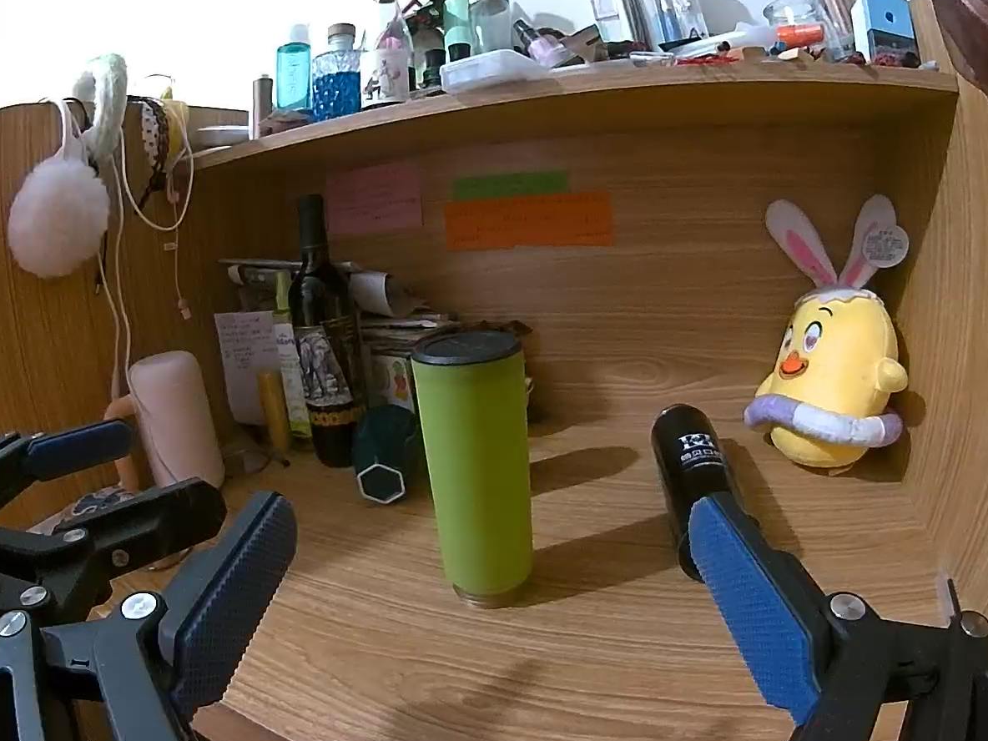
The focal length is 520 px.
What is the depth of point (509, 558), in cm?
31.5
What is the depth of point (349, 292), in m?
0.525
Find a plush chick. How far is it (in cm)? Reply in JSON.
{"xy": [840, 365], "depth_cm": 38.1}
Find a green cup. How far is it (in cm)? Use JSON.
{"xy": [469, 375], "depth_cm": 27.3}
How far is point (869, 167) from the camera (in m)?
0.429
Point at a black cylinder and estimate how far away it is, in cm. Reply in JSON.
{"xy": [692, 470], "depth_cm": 36.5}
